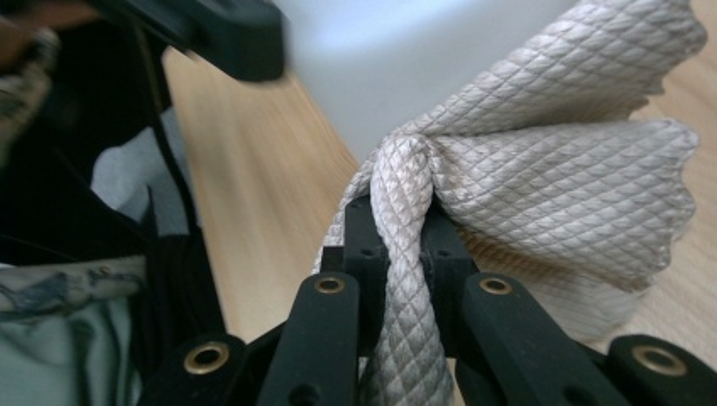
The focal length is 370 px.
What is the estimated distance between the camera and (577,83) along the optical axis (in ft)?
0.227

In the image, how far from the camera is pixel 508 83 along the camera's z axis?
0.236 ft

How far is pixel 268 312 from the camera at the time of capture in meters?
0.199

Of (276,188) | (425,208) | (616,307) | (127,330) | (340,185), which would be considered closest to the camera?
(425,208)

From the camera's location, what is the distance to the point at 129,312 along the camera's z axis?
34.3cm

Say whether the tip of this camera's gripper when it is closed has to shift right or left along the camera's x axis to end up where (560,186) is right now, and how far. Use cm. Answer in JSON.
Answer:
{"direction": "right", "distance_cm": 3.4}

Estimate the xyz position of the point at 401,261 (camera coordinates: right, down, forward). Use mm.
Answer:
(9, 13, 79)

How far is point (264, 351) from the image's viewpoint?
62 millimetres

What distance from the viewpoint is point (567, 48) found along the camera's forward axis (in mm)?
65

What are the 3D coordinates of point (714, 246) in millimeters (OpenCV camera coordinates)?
(126, 15, 129)

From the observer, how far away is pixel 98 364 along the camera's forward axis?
0.918 ft

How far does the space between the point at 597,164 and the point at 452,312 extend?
1.67 inches

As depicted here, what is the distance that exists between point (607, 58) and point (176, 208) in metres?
1.429

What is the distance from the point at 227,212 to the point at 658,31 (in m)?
0.241

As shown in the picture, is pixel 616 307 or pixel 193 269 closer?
pixel 616 307

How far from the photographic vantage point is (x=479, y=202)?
0.270ft

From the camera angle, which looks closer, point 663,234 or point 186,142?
point 663,234

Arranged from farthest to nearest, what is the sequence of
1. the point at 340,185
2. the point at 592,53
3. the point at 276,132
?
1. the point at 276,132
2. the point at 340,185
3. the point at 592,53

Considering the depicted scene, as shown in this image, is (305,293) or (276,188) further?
(276,188)

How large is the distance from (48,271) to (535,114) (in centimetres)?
45.4

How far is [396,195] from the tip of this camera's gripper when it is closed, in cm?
2.9

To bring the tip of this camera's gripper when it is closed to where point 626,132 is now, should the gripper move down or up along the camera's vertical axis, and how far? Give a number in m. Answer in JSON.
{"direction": "up", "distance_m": 0.021}

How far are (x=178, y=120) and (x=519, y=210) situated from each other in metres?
0.347

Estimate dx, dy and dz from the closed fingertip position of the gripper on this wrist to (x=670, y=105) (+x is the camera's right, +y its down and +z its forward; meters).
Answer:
(0.128, -0.049, 0.047)

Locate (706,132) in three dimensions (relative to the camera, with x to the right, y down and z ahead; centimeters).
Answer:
(14.1, -2.8, 14.8)

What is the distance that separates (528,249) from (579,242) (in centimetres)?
1.0

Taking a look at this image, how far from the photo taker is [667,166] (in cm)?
7.1
